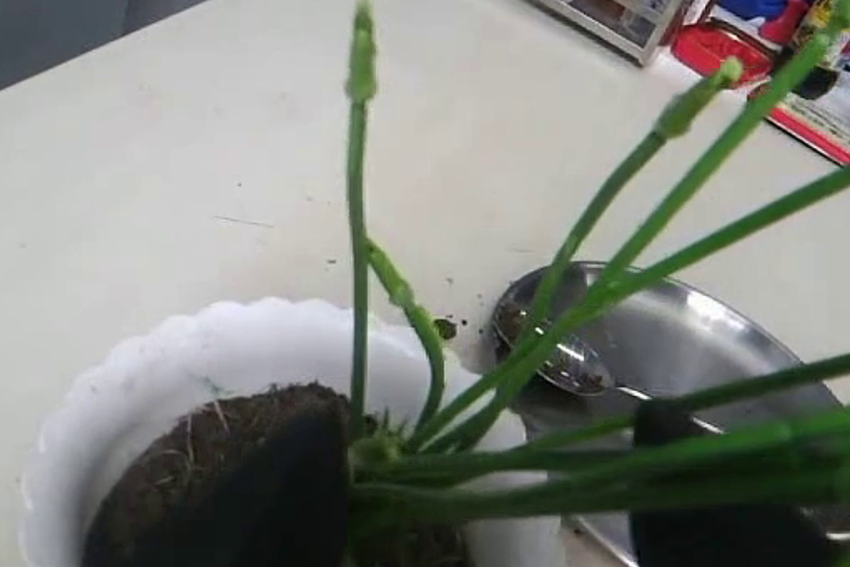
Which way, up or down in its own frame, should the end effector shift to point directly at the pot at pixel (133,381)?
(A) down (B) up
A
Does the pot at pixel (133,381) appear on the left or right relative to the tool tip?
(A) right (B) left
B
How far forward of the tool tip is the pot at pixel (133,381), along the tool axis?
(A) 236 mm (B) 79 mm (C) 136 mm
B
